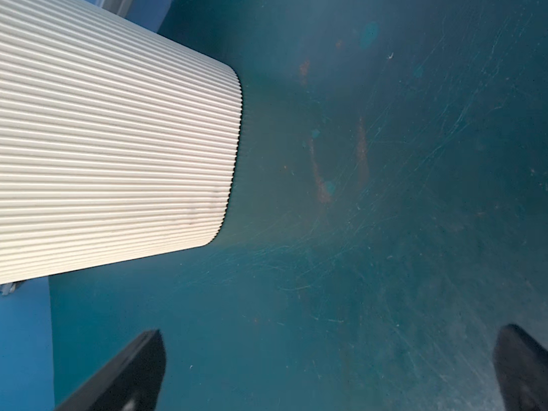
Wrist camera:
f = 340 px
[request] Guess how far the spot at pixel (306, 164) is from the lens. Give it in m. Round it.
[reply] 0.29
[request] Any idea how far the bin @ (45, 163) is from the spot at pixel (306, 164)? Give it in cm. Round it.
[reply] 18
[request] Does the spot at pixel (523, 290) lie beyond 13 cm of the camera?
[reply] yes
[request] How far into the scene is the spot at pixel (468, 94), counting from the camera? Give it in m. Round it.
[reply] 0.18
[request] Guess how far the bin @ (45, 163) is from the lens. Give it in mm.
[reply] 250
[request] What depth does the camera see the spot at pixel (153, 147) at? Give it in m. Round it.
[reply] 0.30
